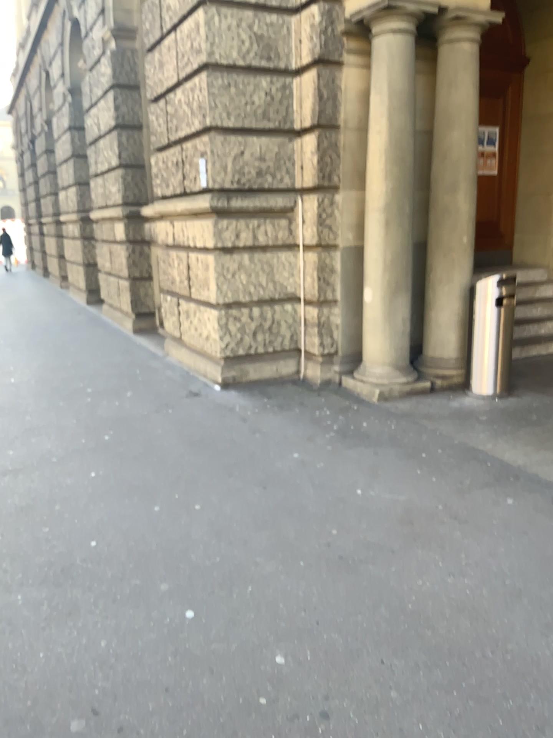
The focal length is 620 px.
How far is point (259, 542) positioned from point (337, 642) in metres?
0.82

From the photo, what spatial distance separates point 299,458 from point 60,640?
6.77 ft

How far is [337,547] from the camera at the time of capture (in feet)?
9.80

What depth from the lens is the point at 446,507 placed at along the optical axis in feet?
11.1

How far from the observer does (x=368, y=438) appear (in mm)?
4457

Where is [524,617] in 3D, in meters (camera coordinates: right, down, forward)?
(0.98, 1.01, 2.44)

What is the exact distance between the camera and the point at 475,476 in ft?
12.3

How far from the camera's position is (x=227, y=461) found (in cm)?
408

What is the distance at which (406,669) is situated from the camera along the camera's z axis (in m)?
2.18

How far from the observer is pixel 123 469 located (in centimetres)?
396

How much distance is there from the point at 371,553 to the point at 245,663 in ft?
3.05

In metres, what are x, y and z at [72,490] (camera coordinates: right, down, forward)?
(-1.21, 0.77, 3.67)

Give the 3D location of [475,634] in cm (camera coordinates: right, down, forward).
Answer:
(76, 104, 235)

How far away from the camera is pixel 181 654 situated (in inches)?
88.9

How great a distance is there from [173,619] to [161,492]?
4.01ft

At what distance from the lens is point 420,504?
342 centimetres

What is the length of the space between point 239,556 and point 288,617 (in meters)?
0.52
